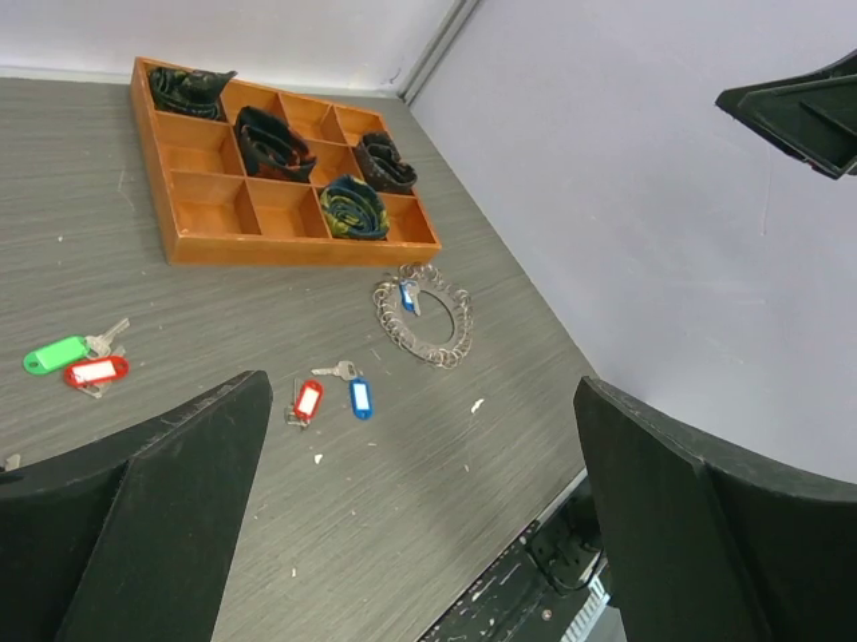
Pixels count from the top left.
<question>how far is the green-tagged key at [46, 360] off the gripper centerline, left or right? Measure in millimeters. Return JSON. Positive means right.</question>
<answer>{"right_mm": -314}</answer>
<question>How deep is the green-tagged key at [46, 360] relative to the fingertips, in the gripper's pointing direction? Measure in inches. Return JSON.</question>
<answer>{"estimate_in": 6.5}</answer>
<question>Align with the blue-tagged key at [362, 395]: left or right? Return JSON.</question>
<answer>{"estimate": "left"}</answer>
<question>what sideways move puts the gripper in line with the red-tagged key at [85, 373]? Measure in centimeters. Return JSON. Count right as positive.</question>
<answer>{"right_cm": -28.7}</answer>
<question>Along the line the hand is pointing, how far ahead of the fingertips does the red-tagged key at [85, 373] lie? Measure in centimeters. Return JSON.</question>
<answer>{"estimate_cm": 16.1}</answer>
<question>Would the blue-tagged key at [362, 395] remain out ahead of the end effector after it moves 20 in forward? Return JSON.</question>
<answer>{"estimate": false}</answer>
